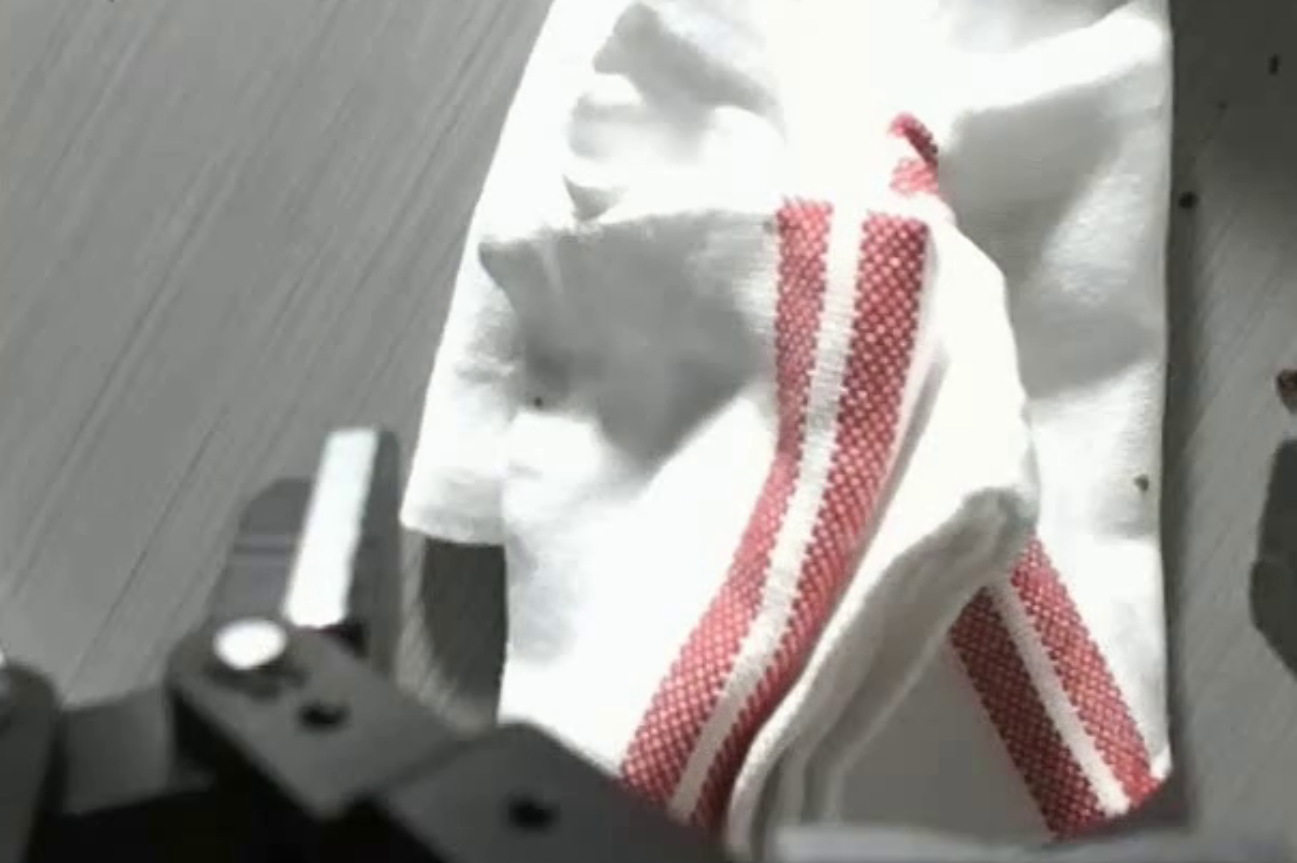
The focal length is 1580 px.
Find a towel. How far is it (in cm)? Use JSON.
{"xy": [769, 554], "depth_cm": 25.0}
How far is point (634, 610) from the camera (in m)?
0.299
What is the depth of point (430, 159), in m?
0.310
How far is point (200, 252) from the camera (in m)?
0.311
